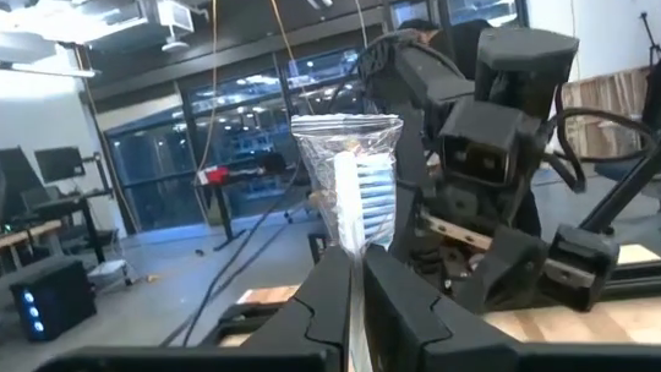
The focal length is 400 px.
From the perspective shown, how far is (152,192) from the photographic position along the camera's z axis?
16.610 feet

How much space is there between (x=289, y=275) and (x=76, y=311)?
1.854 m

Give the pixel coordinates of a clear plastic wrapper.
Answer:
[354, 191]

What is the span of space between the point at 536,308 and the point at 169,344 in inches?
103.38

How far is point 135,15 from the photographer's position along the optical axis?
4102 mm

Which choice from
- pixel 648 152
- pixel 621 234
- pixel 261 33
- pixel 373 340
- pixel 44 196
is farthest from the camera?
pixel 261 33

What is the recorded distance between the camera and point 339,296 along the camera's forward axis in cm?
7.4

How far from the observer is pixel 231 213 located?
4.861 m

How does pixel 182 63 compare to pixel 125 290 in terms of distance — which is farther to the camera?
pixel 182 63

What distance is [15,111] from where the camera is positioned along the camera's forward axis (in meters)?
4.112

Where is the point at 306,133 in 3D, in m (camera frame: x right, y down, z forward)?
(-0.007, -0.016, 0.123)

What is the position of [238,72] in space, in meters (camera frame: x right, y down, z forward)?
(-1.079, -1.318, 4.594)

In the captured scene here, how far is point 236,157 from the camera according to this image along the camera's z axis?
4.789m

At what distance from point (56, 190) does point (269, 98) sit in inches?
95.35

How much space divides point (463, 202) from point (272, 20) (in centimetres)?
459.2

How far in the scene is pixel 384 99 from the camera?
591 millimetres

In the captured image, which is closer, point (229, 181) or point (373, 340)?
point (373, 340)

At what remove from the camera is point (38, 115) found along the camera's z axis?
170.39 inches
